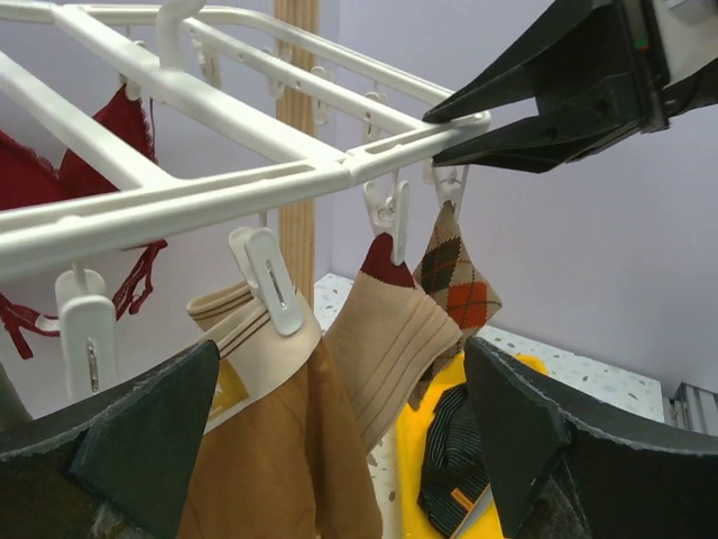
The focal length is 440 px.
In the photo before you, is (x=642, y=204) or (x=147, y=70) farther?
(x=642, y=204)

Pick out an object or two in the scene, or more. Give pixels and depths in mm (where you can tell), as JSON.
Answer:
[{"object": "brown underwear", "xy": [281, 449]}, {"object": "ribbed sock", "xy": [387, 326], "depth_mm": 277}, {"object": "argyle sock", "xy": [454, 270], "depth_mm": 324}]

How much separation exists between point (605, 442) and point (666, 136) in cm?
75.0

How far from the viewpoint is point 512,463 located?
103 millimetres

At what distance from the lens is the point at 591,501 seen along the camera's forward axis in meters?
0.069

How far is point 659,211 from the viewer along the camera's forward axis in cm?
68.9

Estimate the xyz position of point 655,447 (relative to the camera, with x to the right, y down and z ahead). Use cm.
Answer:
(3.8, 2.3, 5.7)

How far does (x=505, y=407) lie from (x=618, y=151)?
0.718 m

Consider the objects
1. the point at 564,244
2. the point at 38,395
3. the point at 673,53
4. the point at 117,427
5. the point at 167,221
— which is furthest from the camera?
the point at 564,244

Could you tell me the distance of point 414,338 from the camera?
0.277 metres

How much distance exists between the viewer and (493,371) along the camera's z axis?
0.117 meters

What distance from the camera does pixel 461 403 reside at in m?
0.645

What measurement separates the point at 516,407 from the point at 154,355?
25.86 inches

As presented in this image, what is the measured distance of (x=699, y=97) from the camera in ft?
0.710

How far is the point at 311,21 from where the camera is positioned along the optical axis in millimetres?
470

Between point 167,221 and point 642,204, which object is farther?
point 642,204

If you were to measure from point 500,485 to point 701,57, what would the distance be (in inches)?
7.71

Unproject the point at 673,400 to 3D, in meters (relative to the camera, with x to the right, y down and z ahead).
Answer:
(0.536, 0.221, 0.754)
